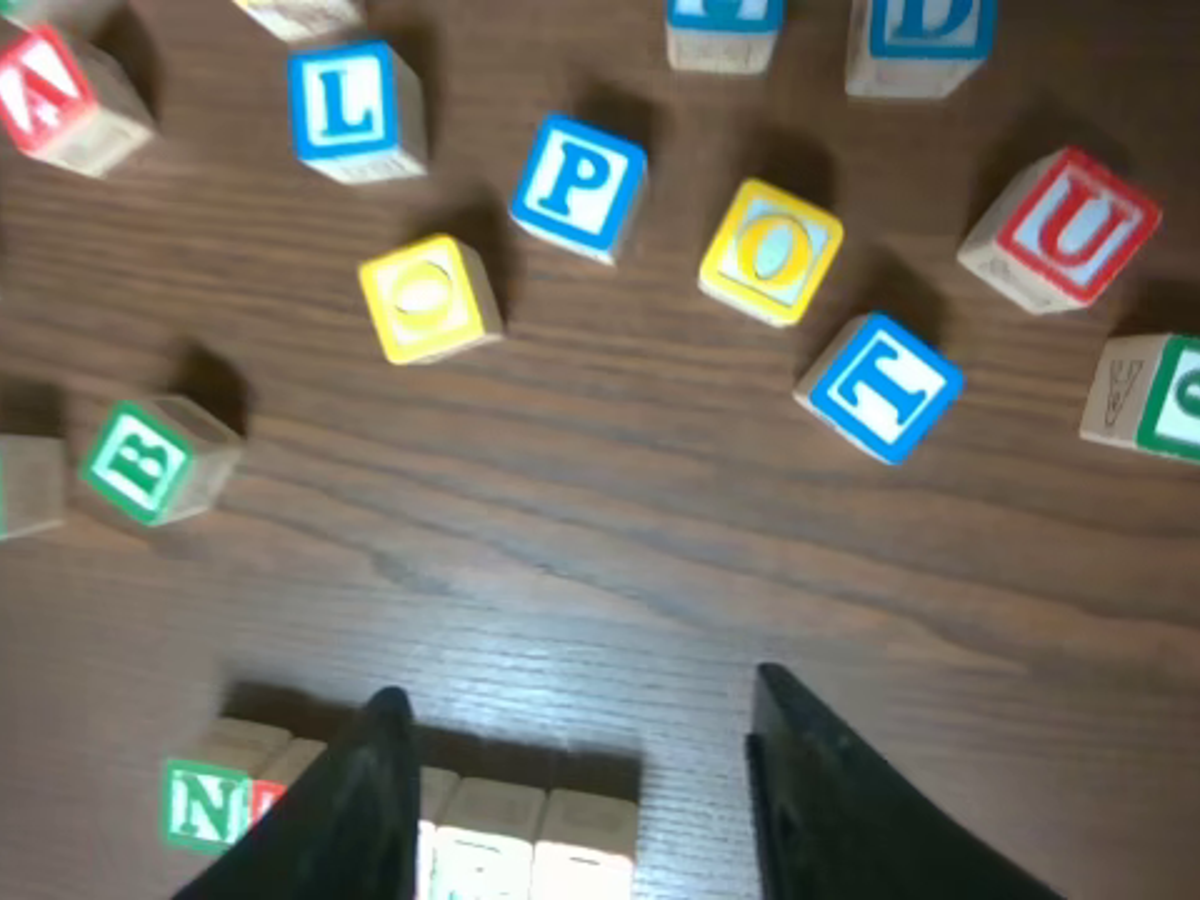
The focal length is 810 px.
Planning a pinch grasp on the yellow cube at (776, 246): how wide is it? 0.029 m
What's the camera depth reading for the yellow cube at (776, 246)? 0.215 m
